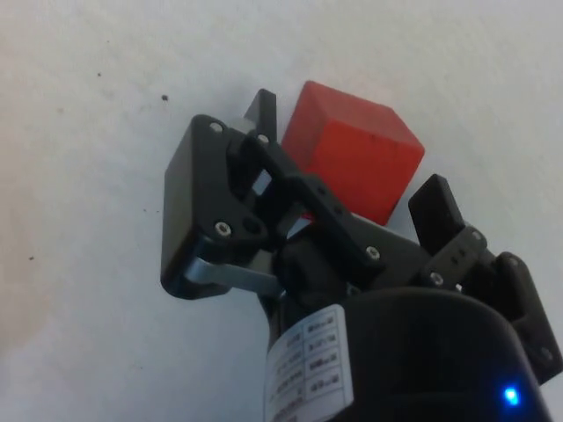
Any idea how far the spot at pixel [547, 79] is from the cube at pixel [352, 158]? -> I'd say 13.2 centimetres.
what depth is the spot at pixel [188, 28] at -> 24.0 centimetres or so.
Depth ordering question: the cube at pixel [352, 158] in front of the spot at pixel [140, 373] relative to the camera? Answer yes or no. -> Yes.
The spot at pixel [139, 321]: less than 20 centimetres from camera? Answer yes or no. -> No.
